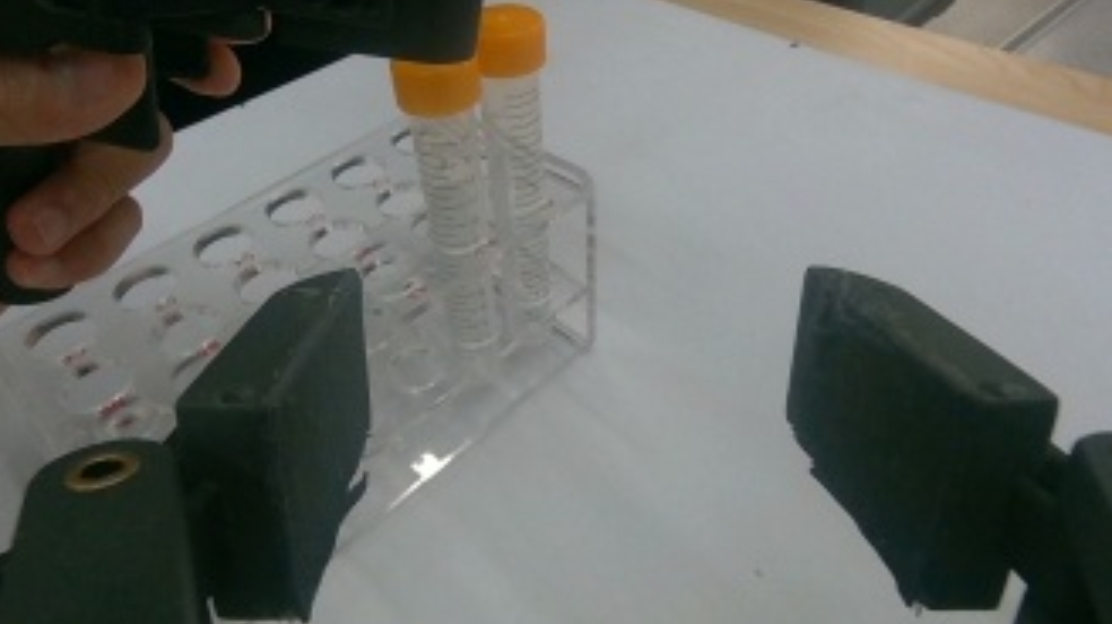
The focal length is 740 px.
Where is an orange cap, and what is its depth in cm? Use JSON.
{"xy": [510, 25], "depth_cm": 18.1}
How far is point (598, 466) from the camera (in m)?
0.231
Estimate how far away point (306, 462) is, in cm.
7.9
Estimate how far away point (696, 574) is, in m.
0.204
